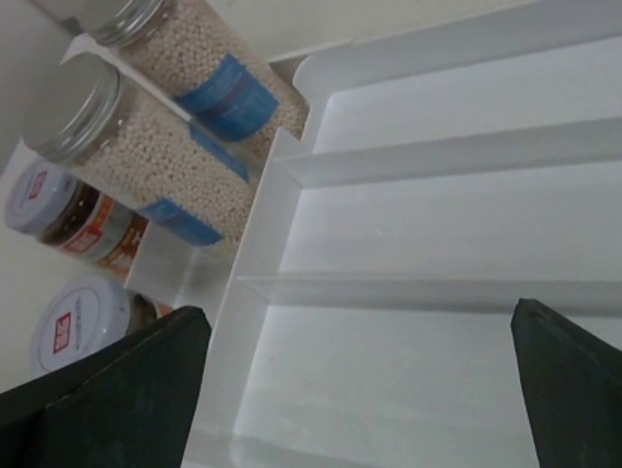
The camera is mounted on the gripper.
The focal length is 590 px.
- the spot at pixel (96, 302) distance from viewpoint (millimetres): 305
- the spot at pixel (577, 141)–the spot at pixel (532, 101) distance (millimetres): 51
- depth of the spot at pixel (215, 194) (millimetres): 346
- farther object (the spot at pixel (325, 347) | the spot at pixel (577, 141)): spot at pixel (325, 347)
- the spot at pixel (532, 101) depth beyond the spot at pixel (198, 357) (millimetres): 174
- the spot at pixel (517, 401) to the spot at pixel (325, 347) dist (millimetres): 113
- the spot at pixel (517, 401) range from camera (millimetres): 255
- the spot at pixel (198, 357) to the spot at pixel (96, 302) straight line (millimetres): 178
